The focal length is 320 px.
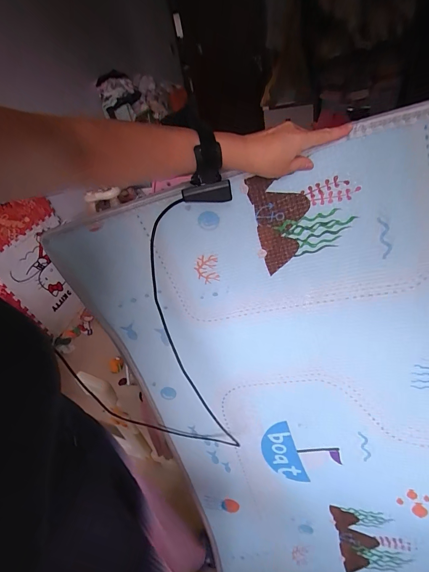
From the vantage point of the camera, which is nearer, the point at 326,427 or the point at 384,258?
the point at 384,258

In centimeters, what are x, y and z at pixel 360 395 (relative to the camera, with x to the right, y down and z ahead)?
(30.4, 22.8, 67.5)

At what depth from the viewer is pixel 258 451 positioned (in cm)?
81.6

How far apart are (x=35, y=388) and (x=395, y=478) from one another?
78.0 cm

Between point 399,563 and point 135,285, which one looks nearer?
point 135,285

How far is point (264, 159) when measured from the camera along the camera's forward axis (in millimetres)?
478

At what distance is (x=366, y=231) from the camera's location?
0.56 metres

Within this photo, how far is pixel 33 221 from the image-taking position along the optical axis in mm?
1928

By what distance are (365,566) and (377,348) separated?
64.8 cm

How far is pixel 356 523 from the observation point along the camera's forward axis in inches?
31.92

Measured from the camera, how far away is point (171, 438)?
2.757 feet

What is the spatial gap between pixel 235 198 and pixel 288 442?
1.938 feet

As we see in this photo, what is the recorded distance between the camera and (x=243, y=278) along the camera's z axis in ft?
2.12

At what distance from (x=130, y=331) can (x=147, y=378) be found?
14.4 centimetres

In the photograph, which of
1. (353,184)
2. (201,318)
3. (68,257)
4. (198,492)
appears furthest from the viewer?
(198,492)

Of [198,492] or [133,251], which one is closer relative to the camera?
[133,251]

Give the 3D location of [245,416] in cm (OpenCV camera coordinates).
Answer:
(7.5, 31.7, 78.5)

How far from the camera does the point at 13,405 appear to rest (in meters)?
0.26

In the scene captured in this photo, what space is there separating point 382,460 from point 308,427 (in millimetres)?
165

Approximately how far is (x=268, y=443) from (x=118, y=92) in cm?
236.6

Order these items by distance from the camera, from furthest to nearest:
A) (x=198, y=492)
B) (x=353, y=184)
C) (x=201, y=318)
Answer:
1. (x=198, y=492)
2. (x=201, y=318)
3. (x=353, y=184)

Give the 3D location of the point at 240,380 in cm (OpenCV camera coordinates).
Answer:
(6.1, 21.9, 74.7)

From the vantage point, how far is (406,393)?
0.64 metres
